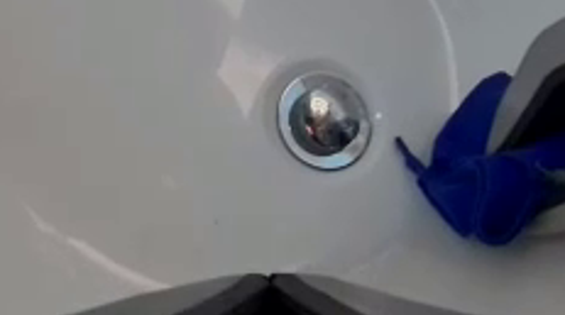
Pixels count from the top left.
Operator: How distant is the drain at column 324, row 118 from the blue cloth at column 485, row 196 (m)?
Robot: 0.12 m.
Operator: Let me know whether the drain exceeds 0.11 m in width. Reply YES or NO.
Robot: NO.
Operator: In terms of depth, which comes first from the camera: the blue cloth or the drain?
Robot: The blue cloth.
